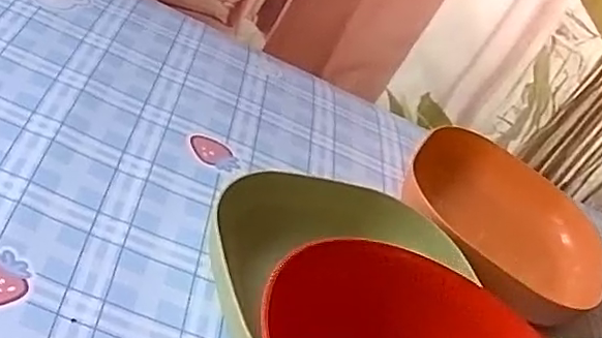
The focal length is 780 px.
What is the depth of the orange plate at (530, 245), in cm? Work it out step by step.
Physical size ~ 15.1 cm
Opposite edges: (423, 138), (593, 308)
Apparent size = sqrt((593 - 423)**2 + (308 - 138)**2) = 240 px
Depth = focal length * physical size / apparent size = 780 * 15.1 / 240 = 49.1 cm
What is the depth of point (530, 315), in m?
0.434
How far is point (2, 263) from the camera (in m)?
0.293
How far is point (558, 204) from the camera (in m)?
0.533
